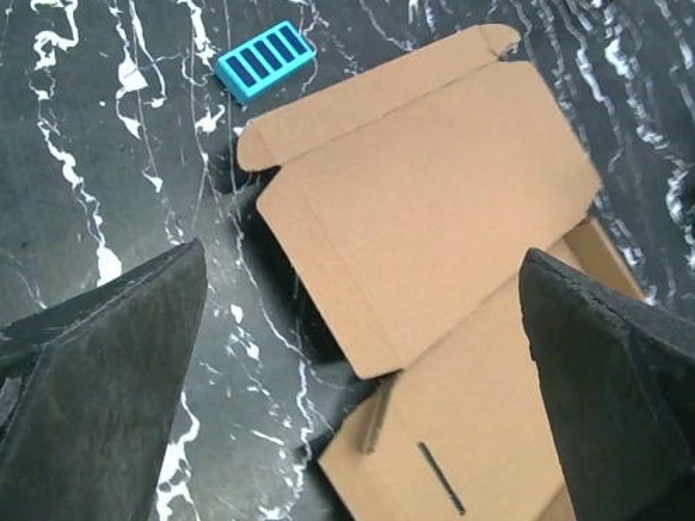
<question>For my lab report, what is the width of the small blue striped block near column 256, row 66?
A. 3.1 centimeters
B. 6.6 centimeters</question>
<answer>A</answer>
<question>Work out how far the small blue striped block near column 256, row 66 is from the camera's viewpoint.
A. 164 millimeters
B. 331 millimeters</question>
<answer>B</answer>
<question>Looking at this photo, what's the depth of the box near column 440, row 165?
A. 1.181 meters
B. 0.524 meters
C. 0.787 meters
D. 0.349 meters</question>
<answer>D</answer>
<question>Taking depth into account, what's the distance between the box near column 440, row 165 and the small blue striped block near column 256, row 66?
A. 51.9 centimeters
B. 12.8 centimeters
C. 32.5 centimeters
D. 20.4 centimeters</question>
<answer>B</answer>
